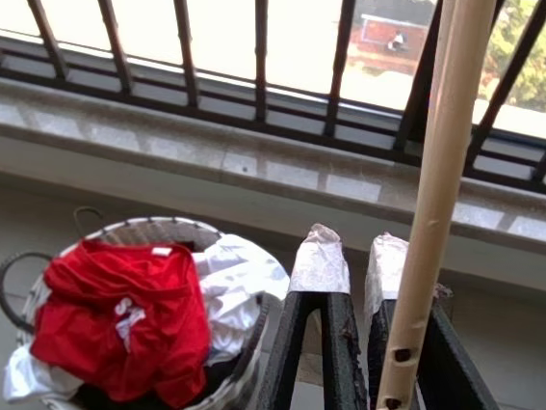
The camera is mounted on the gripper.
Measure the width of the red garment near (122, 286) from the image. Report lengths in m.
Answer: 0.269
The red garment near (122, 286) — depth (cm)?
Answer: 92.1
